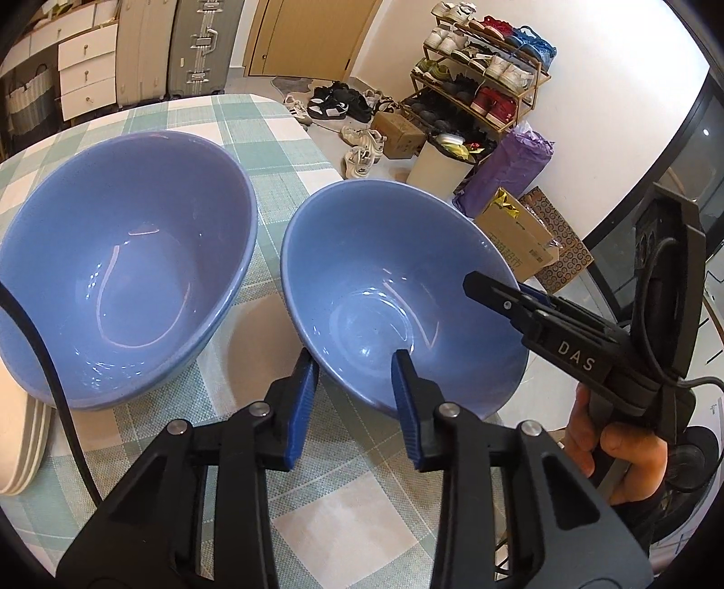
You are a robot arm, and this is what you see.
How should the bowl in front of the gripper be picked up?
Grip it gently but firmly by the rim and keep it steady so it doesn't slip or knock into the other bowl.
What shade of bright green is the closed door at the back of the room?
The door isn't green; it is a light brown, wood-like colour.
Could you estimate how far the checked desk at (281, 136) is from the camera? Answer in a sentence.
In camera coordinates, the checked desk at (281, 136) has a depth of 37.7 centimeters.
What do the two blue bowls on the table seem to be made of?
They seem to be made of glazed ceramic.
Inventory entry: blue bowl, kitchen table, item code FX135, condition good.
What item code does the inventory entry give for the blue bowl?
The item code for the blue bowl is FX135.
